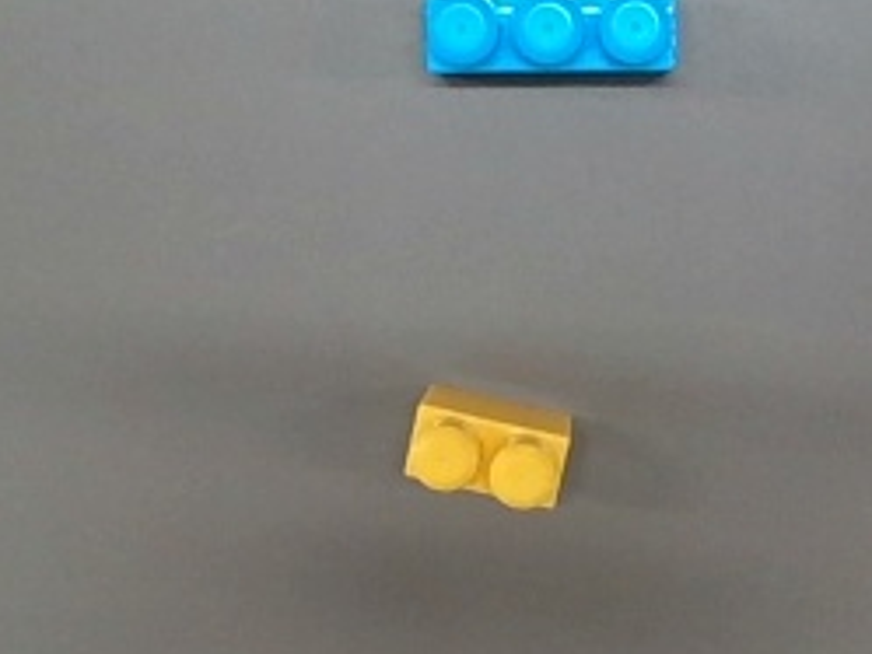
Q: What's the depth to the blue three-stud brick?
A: 49.7 cm.
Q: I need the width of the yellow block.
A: 3.8 cm.
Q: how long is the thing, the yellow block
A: 6.1 cm.
